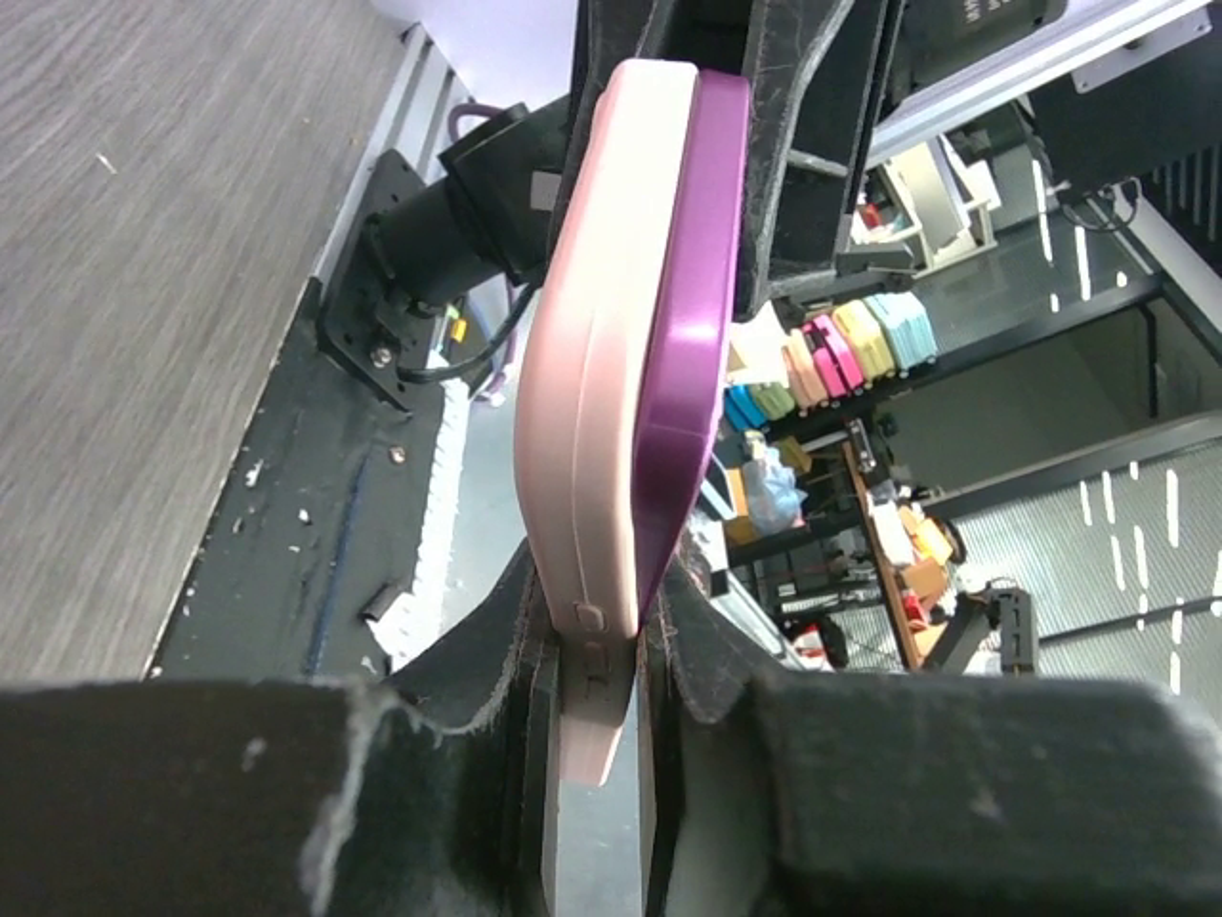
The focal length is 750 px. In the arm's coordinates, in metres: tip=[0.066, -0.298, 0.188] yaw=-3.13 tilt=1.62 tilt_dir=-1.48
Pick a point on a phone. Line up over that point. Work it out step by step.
Phone: pixel (692, 287)
Going straight down, the gripper lands at: (72, 759)
Error right in the image ≈ -0.058 m (measured parallel to the ground, though from here the point appears right of the landing spot)
Error up in the image ≈ -0.024 m (measured parallel to the ground, though from here the point appears above the landing spot)
Image right, in the arm's axes = (cos(yaw), sin(yaw)) = (cos(-3.13), sin(-3.13)) = (-1.000, -0.012)
Image up, in the arm's axes = (-sin(yaw), cos(yaw)) = (0.012, -1.000)
Move = error right × image right + error up × image up = -0.058 × (-1.000, -0.012) + (-0.024) × (0.012, -1.000) = (0.058, 0.025) m
Goal = tip + move = (0.066, -0.298) + (0.058, 0.025) = (0.124, -0.273) m
Distance to move = √(0.058² + 0.025²) = 0.063 m
Already lined up (within 0.02 m)? 0.063 ≥ 0.02, so no
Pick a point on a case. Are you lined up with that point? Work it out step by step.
Case: pixel (592, 383)
Going straight down, the gripper lands at: (72, 759)
Error right in the image ≈ -0.061 m (measured parallel to the ground, though from here the point appears right of the landing spot)
Error up in the image ≈ -0.037 m (measured parallel to the ground, though from here the point appears above the landing spot)
Image right, in the arm's axes = (cos(yaw), sin(yaw)) = (cos(-3.13), sin(-3.13)) = (-1.000, -0.012)
Image up, in the arm's axes = (-sin(yaw), cos(yaw)) = (0.012, -1.000)
Move = error right × image right + error up × image up = -0.061 × (-1.000, -0.012) + (-0.037) × (0.012, -1.000) = (0.061, 0.038) m
Goal = tip + move = (0.066, -0.298) + (0.061, 0.038) = (0.127, -0.260) m
Distance to move = √(0.061² + 0.038²) = 0.072 m
Lined up (within 0.02 m)? 0.072 ≥ 0.02, so no
